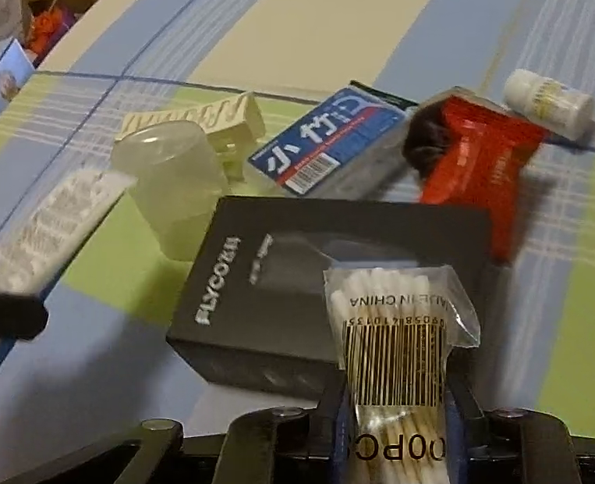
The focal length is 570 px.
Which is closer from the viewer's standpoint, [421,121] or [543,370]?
[543,370]

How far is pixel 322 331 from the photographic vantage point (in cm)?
22.0

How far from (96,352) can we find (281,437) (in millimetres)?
236

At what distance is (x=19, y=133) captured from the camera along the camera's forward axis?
1.498ft

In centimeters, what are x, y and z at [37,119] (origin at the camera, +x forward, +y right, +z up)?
(45.8, -22.5, 10.2)

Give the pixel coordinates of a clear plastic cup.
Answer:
[171,183]

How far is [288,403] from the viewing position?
0.253m

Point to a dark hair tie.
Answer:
(424, 141)

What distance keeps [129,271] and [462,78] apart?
0.233 m

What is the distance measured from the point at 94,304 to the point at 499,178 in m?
0.228

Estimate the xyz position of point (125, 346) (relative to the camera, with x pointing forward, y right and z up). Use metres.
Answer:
(0.296, -0.092, -0.054)

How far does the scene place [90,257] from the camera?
0.344 metres

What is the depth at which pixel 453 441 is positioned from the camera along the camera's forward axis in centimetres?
10.1

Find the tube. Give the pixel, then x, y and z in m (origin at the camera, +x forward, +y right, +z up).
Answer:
(46, 230), at (0.253, -0.117, 0.005)

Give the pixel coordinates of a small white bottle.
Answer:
(548, 101)

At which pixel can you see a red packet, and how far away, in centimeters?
[479, 169], 25.5 centimeters

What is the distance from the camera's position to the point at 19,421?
0.941 ft

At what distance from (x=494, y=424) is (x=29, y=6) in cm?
133.0

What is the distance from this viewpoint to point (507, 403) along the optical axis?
226mm

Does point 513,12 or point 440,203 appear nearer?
point 440,203

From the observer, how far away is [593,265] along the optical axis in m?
0.252

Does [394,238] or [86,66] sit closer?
[394,238]

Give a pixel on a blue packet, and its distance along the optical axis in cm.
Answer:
(331, 141), 30.5 cm
